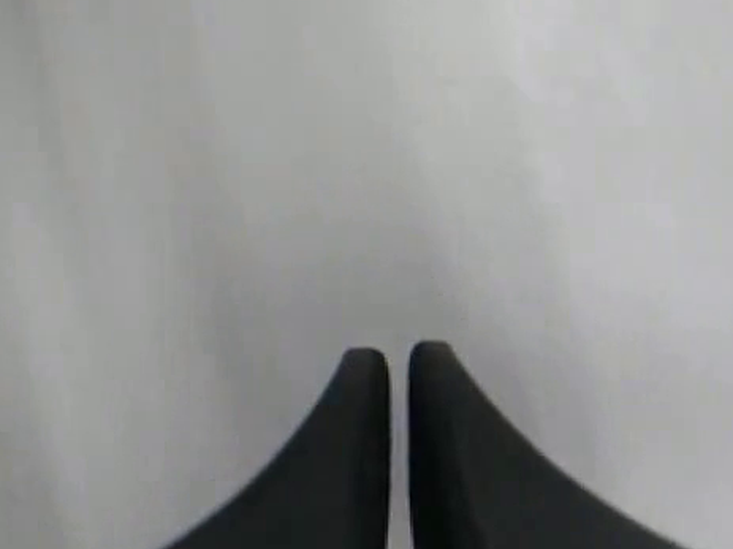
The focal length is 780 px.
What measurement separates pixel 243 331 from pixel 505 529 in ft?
0.319

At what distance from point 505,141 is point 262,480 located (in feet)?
0.285

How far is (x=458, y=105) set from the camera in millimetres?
146

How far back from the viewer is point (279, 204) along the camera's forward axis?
0.504ft

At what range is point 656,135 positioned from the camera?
0.140m

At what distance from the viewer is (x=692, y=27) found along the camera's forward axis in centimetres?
13.7

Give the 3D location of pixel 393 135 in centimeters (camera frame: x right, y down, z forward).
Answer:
(0.5, -2.7, 14.8)

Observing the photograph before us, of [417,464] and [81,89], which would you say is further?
[81,89]

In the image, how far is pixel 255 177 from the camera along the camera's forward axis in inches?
6.06

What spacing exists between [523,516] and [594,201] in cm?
8.5

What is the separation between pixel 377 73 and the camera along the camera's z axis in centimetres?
14.8

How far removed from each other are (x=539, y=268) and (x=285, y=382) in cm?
5.4

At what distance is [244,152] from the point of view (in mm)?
154

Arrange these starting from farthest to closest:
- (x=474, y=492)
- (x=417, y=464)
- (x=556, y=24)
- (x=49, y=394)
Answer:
1. (x=49, y=394)
2. (x=556, y=24)
3. (x=417, y=464)
4. (x=474, y=492)

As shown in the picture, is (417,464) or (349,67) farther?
(349,67)

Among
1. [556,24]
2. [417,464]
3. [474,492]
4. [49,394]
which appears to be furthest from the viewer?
[49,394]

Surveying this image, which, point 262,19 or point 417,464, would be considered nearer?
point 417,464

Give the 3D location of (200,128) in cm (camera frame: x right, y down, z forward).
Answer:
(-3.3, -2.9, 15.5)

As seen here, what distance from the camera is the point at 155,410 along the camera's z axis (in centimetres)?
16.2

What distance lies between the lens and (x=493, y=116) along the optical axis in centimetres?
14.5

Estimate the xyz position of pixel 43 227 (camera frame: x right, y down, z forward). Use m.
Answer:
(-0.067, -0.010, 0.162)

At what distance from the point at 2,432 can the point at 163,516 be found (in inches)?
1.54

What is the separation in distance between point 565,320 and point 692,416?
0.091 ft
